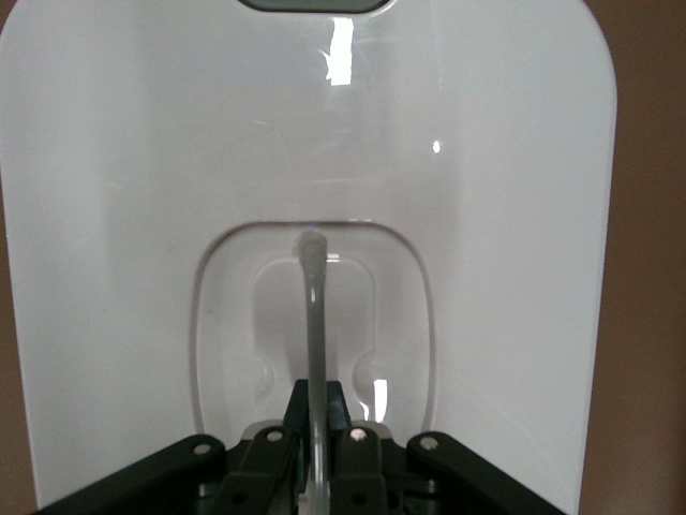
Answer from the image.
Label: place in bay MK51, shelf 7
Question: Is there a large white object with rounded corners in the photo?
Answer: Yes, a large white object with rounded corners fills most of the view.

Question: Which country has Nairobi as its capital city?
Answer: Nairobi is the capital city of Kenya.

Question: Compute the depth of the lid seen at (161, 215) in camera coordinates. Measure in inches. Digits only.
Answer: 6.2

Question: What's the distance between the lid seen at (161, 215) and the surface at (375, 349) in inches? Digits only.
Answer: 3.9

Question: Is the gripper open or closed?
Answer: The gripper looks closed around a thin grey rod.

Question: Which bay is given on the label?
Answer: The label gives bay MK51.

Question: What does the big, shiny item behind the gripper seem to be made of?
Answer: Glossy plastic

